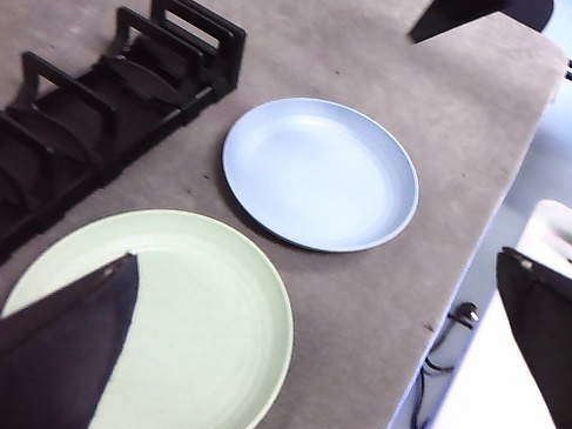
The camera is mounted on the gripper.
Cam view up-or-down from the gripper's centerline for the green plate near [168, 319] = Down
lateral correction for the green plate near [168, 319] = Left
the green plate near [168, 319] z-depth = 16.2 inches
